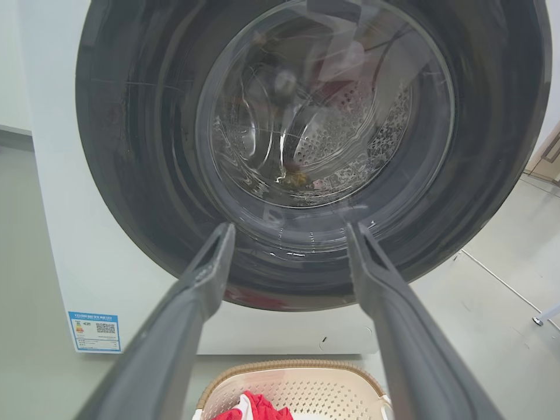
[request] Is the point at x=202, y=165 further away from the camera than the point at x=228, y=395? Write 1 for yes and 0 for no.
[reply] 0
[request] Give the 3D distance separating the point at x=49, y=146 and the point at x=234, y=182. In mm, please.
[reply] Around 191 mm
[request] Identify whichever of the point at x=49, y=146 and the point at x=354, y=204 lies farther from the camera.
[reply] The point at x=354, y=204
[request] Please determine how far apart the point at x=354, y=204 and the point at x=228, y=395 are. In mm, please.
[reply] Around 337 mm
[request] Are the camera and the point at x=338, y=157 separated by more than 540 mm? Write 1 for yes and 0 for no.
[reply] 0
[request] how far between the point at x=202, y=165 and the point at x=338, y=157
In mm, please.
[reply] Around 173 mm
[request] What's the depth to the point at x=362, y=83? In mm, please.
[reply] Around 318 mm
